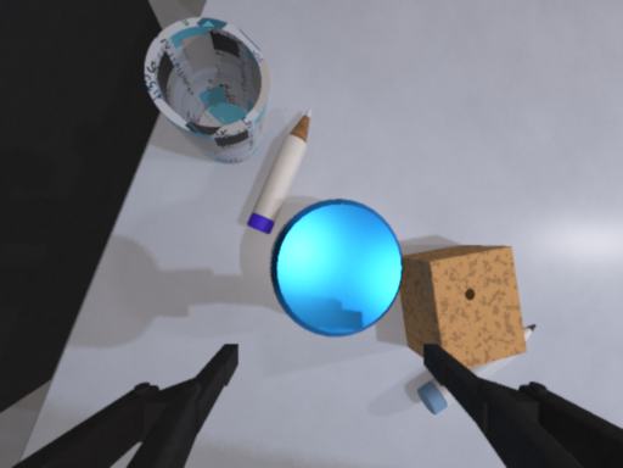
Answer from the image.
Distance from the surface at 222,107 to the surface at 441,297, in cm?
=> 18.9
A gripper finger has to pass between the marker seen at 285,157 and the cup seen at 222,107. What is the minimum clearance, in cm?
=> 1.3
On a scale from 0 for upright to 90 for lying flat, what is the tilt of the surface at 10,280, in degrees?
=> 0
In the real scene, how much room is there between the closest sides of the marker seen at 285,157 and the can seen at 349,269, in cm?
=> 0.4
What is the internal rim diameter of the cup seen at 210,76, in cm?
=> 4.6
